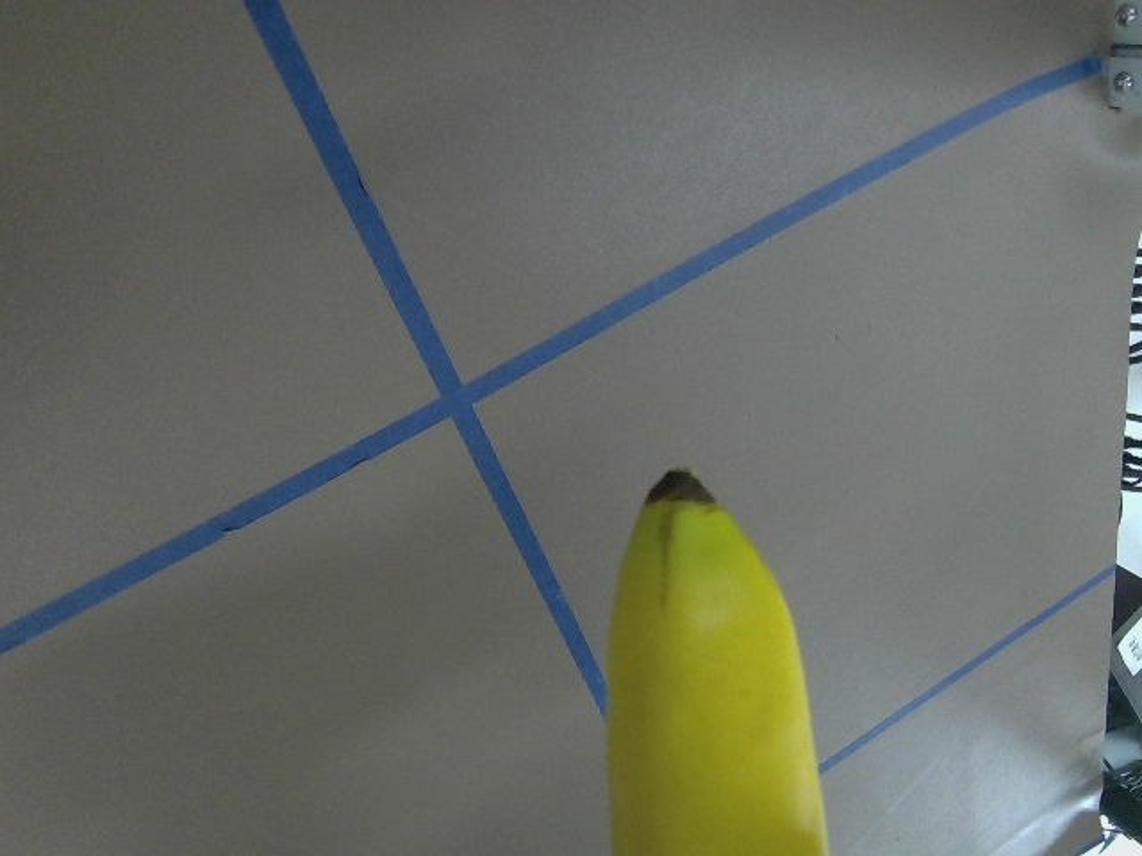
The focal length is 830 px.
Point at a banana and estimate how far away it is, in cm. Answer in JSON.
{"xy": [711, 757], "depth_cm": 13.6}
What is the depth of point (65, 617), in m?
0.312
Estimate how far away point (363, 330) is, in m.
0.315
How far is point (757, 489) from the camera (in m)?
0.438
